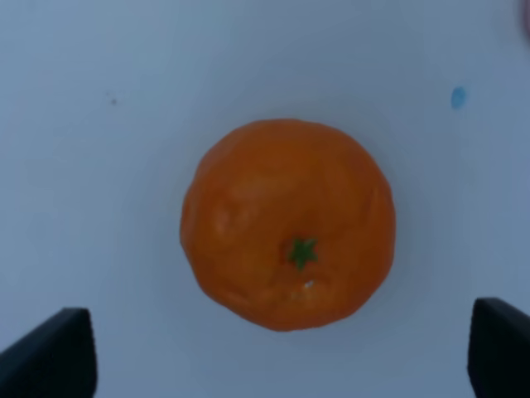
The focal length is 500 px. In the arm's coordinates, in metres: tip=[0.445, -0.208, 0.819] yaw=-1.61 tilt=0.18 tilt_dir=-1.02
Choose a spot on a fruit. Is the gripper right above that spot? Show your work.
Fruit: pixel (287, 223)
Spot straight below the gripper: (259, 259)
Error right in the image ≈ 0.010 m
Error up in the image ≈ 0.011 m
Image right, in the arm's axes = (cos(yaw), sin(yaw)) = (cos(-1.61), sin(-1.61)) = (-0.039, -0.999)
Image up, in the arm's axes = (-sin(yaw), cos(yaw)) = (0.999, -0.039)
Move = error right * image right + error up * image up = 0.010 * (-0.039, -0.999) + 0.011 * (0.999, -0.039) = (0.011, -0.010) m
Target = tip + move = (0.445, -0.208) + (0.011, -0.010) = (0.456, -0.218) m
Length of the move = sqrt(0.011^2 + (-0.010)^2) = 0.015 m
Lined up (within 0.02 m)? 0.015 < 0.02, so yes
